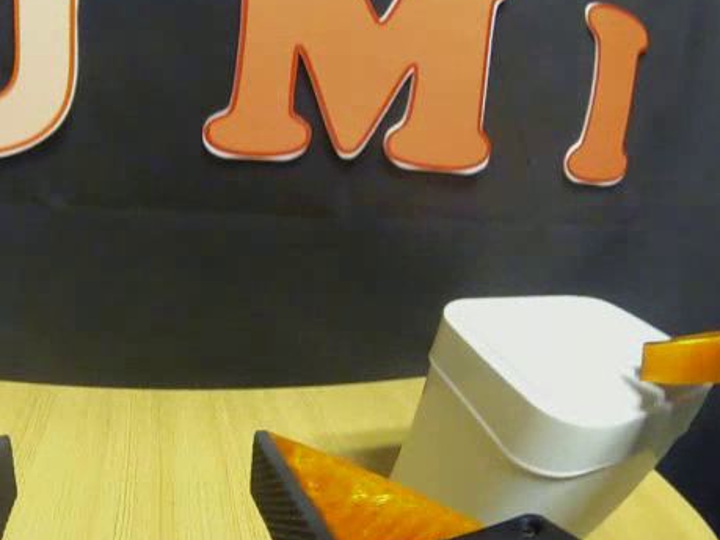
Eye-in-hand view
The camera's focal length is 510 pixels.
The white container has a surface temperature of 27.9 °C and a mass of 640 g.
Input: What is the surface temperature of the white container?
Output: 27.9 °C
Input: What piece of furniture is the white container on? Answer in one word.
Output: Table
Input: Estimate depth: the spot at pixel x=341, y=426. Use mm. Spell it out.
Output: six hundred fifty-one millimetres
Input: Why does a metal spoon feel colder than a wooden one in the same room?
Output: Metal conducts heat away from your hand faster than wood does.
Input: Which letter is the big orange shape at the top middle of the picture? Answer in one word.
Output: M
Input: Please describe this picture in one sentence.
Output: A white lidded container is tilted on a pale wooden table between orange gripper fingers, with large letters on a dark backdrop behind it.
